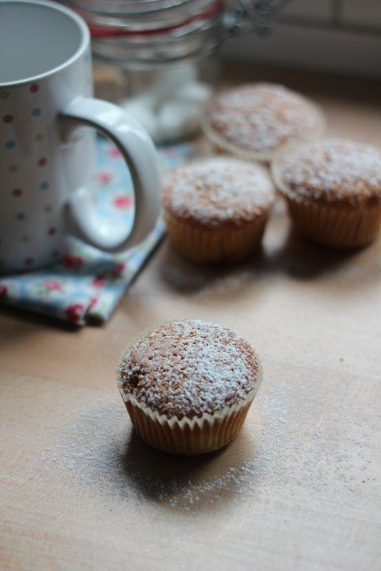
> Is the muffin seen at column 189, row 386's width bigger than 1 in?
Yes.
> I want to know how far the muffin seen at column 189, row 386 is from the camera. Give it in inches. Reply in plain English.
The z-distance from the camera to the muffin seen at column 189, row 386 is 19.8 in.
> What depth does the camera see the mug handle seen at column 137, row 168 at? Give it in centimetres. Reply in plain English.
From the viewpoint of this photo, the mug handle seen at column 137, row 168 is 55.5 cm away.
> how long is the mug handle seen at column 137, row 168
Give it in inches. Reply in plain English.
The estimate for the length of the mug handle seen at column 137, row 168 is 3.0 in.
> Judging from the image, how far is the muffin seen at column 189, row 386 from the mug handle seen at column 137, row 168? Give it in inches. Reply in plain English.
Straight-line distance, the muffin seen at column 189, row 386 to the mug handle seen at column 137, row 168: 4.8 in.
